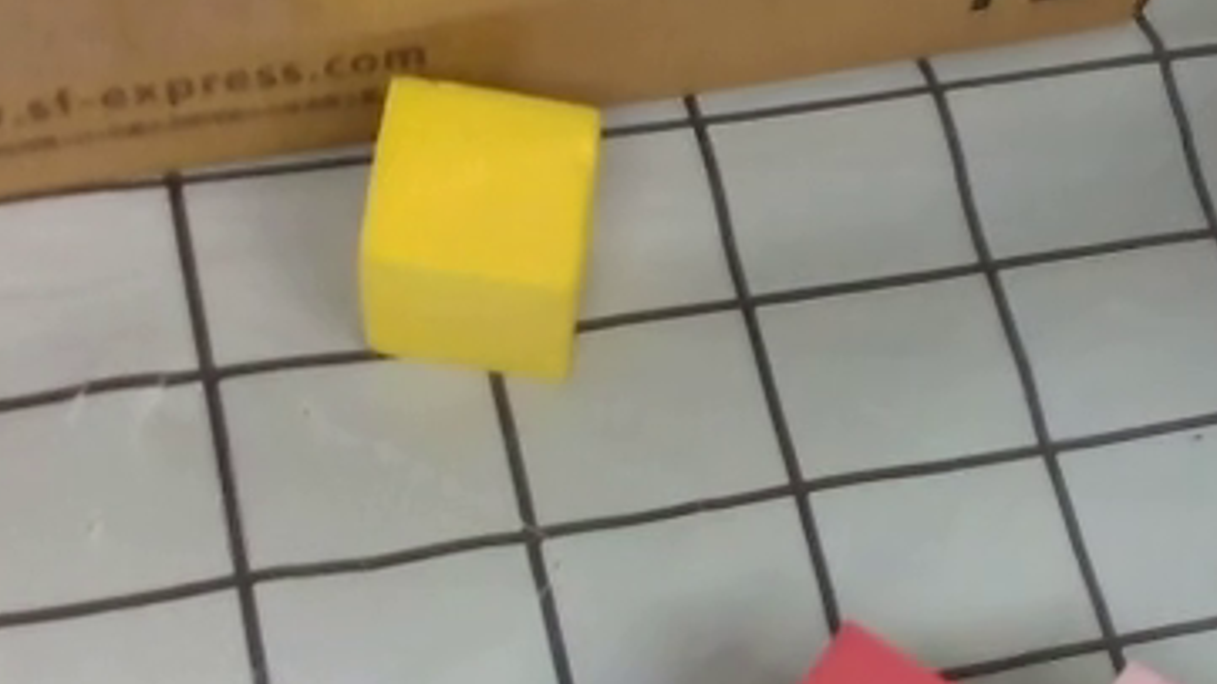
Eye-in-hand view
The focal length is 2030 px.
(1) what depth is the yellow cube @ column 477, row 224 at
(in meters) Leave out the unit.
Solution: 0.336
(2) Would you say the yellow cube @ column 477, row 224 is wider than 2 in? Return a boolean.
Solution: False
